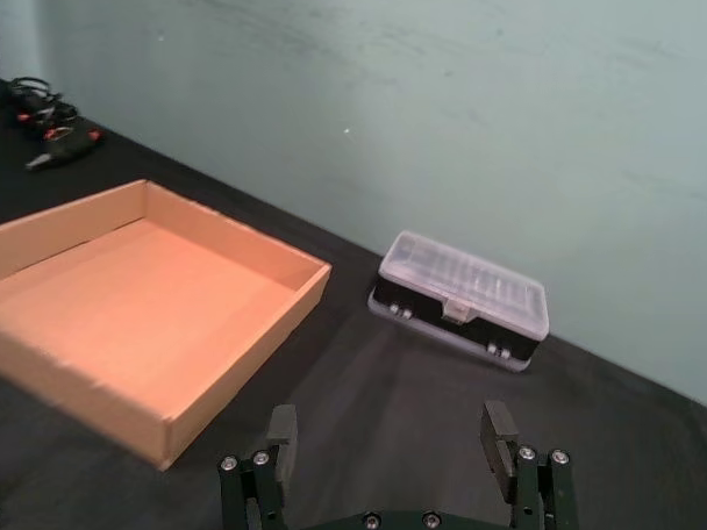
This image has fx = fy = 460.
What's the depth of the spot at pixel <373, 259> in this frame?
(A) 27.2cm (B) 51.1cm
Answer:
B
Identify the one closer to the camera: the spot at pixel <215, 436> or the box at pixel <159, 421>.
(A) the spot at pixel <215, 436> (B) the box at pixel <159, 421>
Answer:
B
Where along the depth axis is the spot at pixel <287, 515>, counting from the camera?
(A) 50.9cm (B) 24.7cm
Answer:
B
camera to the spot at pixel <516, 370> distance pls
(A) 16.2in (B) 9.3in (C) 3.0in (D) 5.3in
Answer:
A
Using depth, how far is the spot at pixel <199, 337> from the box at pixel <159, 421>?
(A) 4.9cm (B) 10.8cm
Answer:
B
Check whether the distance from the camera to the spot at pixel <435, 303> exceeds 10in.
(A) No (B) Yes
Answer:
B
